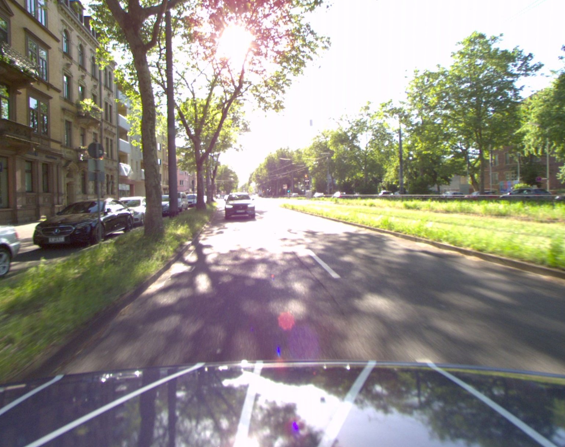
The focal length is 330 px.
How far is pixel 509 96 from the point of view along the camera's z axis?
103ft

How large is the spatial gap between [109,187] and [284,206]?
716 inches

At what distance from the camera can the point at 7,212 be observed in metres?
17.9

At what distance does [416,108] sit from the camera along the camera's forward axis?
142 ft

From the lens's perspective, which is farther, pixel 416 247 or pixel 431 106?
pixel 431 106

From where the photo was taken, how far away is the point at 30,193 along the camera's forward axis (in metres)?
20.1

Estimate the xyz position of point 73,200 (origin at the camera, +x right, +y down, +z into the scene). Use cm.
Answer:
(-1692, -190, 2574)

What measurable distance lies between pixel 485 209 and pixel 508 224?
3723 mm

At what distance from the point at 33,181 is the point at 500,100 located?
1480 inches

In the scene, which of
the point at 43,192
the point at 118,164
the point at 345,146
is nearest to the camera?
the point at 43,192

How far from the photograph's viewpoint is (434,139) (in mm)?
36295

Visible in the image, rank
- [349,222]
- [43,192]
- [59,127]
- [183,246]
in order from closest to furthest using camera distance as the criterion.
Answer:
1. [183,246]
2. [349,222]
3. [43,192]
4. [59,127]

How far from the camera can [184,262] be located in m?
8.47

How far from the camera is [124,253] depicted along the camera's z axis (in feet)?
28.7

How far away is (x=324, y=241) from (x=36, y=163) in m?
20.4

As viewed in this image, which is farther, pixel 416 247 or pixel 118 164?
pixel 118 164

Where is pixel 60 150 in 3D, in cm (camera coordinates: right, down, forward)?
(-1648, -536, 2317)

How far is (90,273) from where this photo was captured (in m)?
5.86

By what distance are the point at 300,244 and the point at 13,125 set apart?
17.3m

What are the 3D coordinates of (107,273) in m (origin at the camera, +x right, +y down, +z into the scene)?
(-3.42, 0.95, 6.35)

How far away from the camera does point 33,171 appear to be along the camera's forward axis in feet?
67.0

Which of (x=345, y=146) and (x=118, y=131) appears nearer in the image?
(x=118, y=131)

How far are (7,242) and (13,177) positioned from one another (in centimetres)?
1545
